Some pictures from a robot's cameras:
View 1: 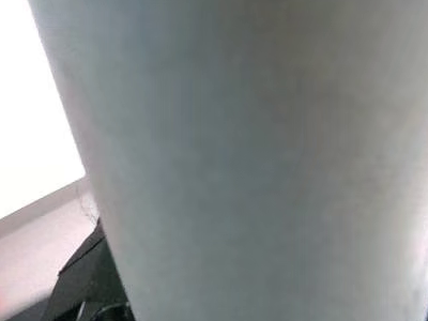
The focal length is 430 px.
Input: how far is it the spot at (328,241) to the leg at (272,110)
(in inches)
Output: ~0.7 inches
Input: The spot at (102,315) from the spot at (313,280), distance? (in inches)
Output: They're about 1.3 inches apart.
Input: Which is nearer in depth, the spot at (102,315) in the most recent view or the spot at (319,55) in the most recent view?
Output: The spot at (319,55) in the most recent view is closest.
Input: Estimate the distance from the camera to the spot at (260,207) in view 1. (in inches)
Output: Around 1.8 inches.
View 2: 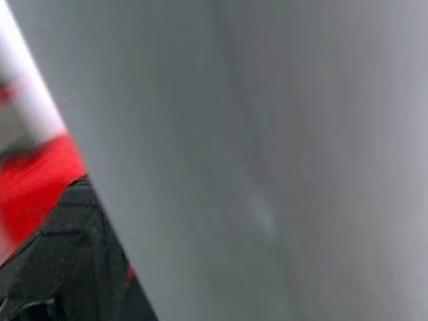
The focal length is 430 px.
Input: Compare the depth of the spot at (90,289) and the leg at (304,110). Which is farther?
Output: My answer is the spot at (90,289).
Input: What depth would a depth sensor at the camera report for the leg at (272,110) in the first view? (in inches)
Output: Somewhere near 1.5 inches.
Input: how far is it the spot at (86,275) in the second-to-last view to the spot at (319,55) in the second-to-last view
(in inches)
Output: About 2.1 inches.
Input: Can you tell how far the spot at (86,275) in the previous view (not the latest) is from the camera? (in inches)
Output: 2.8 inches, roughly.
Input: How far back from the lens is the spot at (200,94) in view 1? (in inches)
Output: The spot at (200,94) in view 1 sits about 1.5 inches away.
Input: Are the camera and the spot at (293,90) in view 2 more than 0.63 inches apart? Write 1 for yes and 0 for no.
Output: 1
